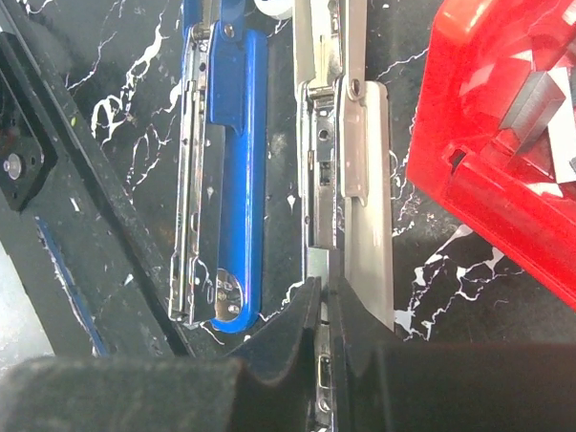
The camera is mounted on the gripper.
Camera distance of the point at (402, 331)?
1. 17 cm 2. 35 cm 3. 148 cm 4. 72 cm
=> 1
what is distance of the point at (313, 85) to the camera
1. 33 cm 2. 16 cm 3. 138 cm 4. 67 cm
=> 2
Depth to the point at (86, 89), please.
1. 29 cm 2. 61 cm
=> 1
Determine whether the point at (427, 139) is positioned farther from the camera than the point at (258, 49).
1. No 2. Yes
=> 1
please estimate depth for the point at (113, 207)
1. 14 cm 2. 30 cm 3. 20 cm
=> 2
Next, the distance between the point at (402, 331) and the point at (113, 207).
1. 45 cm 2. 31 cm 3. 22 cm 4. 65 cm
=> 3
